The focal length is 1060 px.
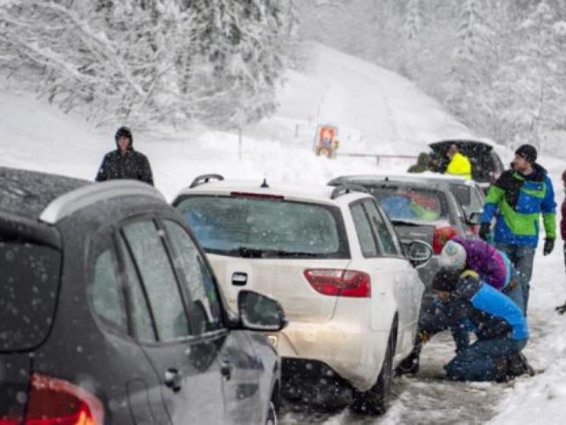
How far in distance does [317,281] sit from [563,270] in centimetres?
1218

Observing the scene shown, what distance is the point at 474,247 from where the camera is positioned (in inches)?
375

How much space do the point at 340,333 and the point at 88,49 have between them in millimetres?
17706

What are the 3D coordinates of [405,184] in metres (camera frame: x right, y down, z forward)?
(1.37, -0.31, 11.86)

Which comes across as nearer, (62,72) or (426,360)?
(426,360)

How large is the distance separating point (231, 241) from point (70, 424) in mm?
4557

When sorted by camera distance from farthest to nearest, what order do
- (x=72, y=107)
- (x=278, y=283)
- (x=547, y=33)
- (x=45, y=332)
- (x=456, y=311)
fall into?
(x=547, y=33)
(x=72, y=107)
(x=456, y=311)
(x=278, y=283)
(x=45, y=332)

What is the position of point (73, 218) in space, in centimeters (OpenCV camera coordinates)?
(-59, 2, 296)

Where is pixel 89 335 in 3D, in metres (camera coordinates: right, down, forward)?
(-0.51, 0.32, 2.79)

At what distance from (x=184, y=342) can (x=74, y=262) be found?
0.79 metres

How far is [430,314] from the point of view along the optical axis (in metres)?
9.47

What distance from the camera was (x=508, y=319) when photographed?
30.2 ft

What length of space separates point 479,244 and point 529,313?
180 inches

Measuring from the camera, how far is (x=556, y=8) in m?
78.2

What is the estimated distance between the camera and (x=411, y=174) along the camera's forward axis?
42.7ft

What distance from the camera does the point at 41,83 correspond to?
23.3 m

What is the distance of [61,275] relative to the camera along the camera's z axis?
2.79 m

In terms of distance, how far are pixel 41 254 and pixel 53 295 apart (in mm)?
115

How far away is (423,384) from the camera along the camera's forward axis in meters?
9.03

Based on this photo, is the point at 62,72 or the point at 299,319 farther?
the point at 62,72

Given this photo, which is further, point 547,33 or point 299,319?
point 547,33

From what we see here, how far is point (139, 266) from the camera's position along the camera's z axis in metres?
3.30

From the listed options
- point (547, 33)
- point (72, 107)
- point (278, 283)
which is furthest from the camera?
point (547, 33)
